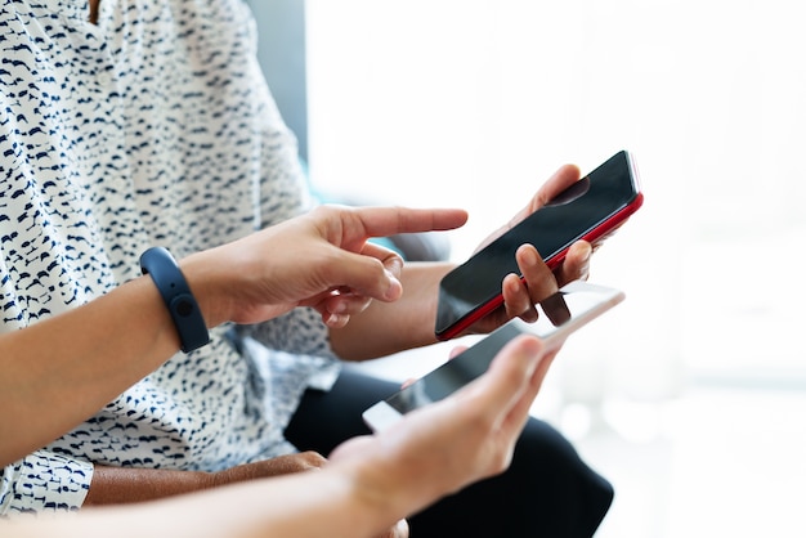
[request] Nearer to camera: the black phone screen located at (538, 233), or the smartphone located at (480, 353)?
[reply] smartphone
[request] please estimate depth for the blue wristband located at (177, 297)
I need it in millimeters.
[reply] 637
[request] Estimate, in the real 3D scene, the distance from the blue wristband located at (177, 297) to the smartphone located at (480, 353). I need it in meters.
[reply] 0.159
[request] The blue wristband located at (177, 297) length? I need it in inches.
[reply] 2.2
